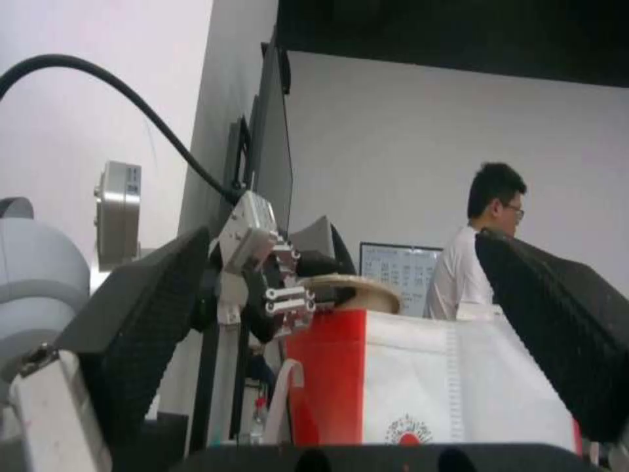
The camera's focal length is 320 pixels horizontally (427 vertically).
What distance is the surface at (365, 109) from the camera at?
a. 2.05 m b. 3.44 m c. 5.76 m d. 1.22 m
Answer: b
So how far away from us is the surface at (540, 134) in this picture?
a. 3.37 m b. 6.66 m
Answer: a
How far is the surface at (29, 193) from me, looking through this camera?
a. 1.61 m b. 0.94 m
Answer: b
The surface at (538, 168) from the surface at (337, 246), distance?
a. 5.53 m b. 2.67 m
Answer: b
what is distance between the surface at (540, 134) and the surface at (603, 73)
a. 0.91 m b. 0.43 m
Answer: a
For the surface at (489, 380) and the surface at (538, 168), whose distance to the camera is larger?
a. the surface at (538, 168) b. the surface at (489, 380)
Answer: a
